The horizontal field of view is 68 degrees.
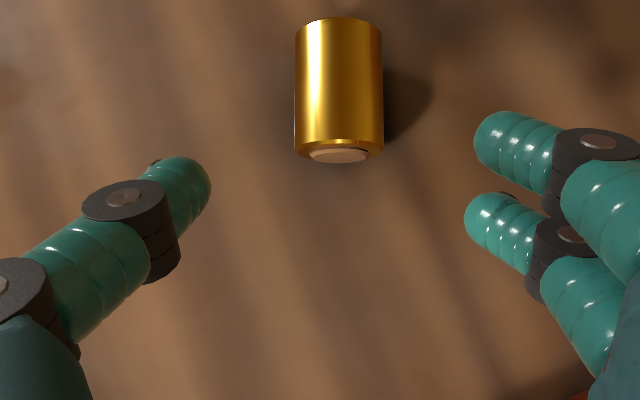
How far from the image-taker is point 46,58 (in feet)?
0.729

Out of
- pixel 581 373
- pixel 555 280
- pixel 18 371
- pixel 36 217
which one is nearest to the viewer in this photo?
pixel 18 371

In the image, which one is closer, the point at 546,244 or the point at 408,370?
the point at 546,244

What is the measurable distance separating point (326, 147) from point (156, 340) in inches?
4.38

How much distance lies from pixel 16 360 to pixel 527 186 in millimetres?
102

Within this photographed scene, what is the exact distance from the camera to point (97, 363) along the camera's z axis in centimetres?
20.4

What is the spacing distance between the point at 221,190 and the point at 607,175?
6.15 inches

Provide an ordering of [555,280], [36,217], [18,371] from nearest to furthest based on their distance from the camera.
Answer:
1. [18,371]
2. [555,280]
3. [36,217]

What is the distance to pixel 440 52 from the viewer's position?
21.0cm

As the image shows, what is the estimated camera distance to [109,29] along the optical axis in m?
0.222

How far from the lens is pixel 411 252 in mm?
201

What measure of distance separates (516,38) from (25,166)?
229 millimetres

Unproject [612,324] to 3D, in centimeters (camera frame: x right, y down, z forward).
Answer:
(5.4, 2.3, 8.7)

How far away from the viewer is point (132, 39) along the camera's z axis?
0.220 metres

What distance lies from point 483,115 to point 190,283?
14.7 cm

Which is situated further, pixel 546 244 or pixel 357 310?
pixel 357 310

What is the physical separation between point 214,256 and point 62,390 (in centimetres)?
14.1

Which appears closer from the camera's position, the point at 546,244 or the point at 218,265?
the point at 546,244

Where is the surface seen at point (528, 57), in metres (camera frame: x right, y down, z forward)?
(0.091, -0.063, 0.207)

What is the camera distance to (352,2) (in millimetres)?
216

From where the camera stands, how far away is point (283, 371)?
19.9 cm

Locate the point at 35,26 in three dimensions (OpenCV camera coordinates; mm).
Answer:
(-135, -82, 224)

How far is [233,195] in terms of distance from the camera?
0.209 metres
